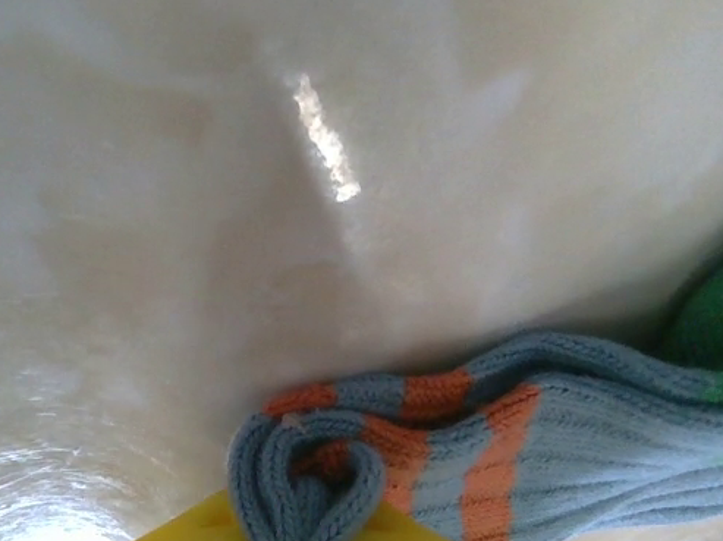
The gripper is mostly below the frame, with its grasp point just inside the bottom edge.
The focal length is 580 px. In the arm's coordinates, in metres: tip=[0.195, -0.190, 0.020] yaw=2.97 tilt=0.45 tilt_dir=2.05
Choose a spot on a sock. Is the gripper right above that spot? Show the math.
Sock: pixel (559, 437)
Going straight down, the gripper lands at: (277, 476)
Gap right in the image ≈ 0.045 m
Gap up in the image ≈ 0.009 m
Image right, in the arm's axes = (cos(yaw), sin(yaw)) = (cos(2.97), sin(2.97)) = (-0.985, 0.171)
Image up, in the arm's axes = (-sin(yaw), cos(yaw)) = (-0.171, -0.985)
Move = gap right · image right + gap up · image up = 0.045 · (-0.985, 0.171) + 0.009 · (-0.171, -0.985) = (-0.046, -0.001) m
Goal = tip + move = (0.195, -0.190) + (-0.046, -0.001) = (0.149, -0.191) m
Distance to move = √((-0.046)² + (-0.001)²) = 0.046 m
Lined up (within 0.02 m)? 0.046 ≥ 0.02, so no
